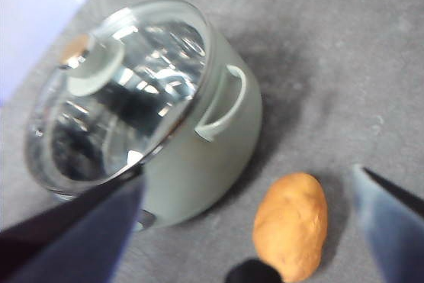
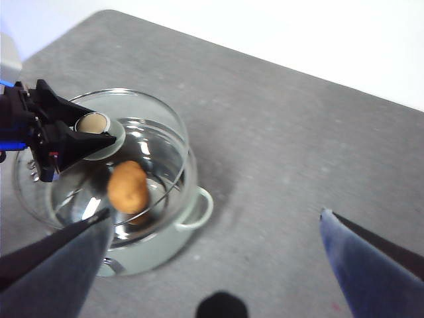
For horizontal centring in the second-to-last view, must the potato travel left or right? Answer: left
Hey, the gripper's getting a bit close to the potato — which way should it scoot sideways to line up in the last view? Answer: left
